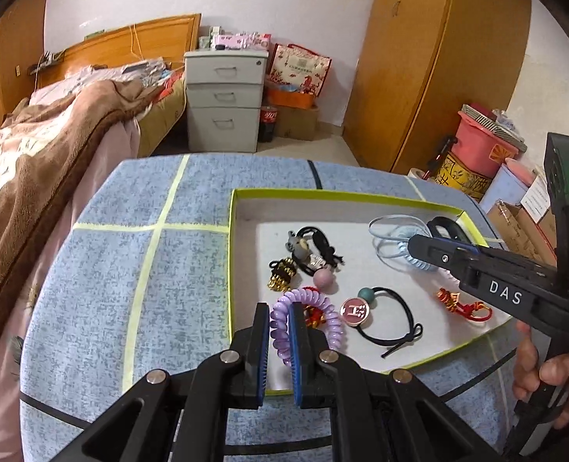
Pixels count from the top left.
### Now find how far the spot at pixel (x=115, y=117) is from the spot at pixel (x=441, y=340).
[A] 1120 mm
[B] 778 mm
B

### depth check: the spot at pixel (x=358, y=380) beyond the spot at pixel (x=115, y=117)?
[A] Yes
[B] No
B

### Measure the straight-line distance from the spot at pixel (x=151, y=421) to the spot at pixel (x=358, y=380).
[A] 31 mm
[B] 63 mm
B

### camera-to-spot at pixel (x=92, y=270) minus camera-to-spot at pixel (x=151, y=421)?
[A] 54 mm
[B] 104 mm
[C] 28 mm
B

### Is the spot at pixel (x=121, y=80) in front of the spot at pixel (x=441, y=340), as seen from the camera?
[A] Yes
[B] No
B

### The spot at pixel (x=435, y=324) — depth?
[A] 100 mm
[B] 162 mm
B

